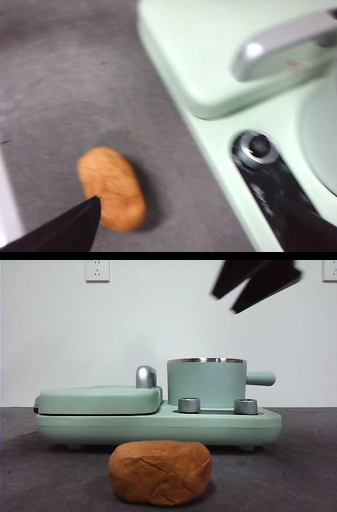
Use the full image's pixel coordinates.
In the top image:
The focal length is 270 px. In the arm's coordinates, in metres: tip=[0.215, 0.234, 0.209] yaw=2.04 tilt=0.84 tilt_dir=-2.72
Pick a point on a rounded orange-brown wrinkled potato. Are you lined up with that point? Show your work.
Rounded orange-brown wrinkled potato: pixel (111, 187)
Going straight down, the gripper lands at: (177, 244)
Offset right in the image ≈ -0.065 m
Offset up in the image ≈ 0.044 m
Image right, in the arm's axes = (cos(yaw), sin(yaw)) = (cos(2.04), sin(2.04)) = (-0.452, 0.892)
Image up, in the arm's axes = (-sin(yaw), cos(yaw)) = (-0.892, -0.452)
Move = offset right · image right + offset up · image up = -0.065 · (-0.452, 0.892) + 0.044 · (-0.892, -0.452) = (-0.010, -0.078) m
New position = tip + move = (0.215, 0.234) + (-0.010, -0.078) = (0.205, 0.156) m
Distance to move = √((-0.010)² + (-0.078)²) = 0.079 m
Lined up (within 0.02 m)? 0.079 ≥ 0.02, so no
